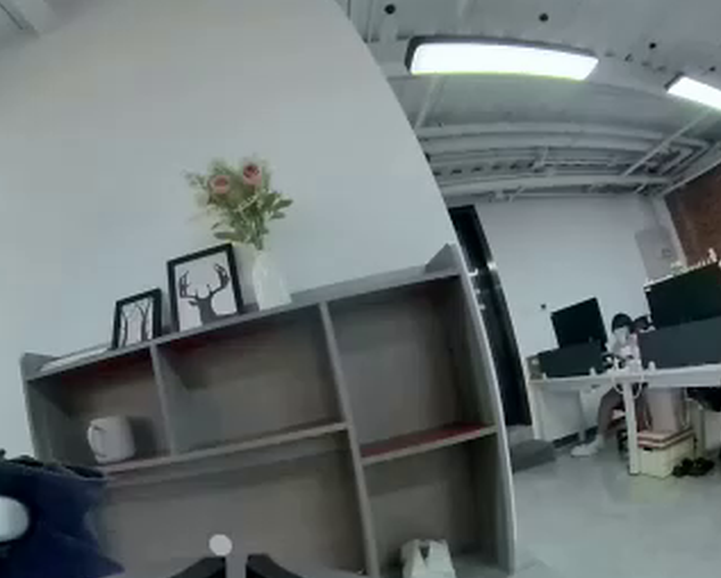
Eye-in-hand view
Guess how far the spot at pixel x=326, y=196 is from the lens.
Close to 797 mm.
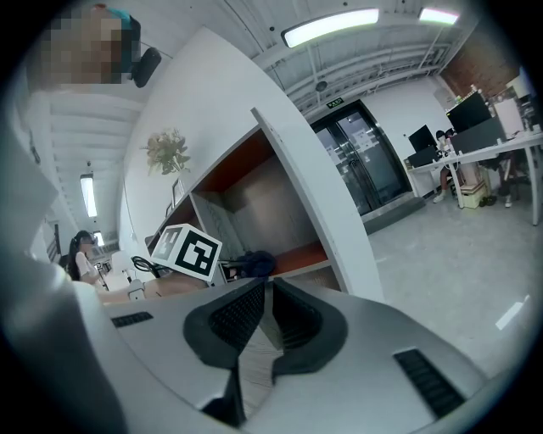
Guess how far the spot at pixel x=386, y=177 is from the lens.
Close to 2173 mm.
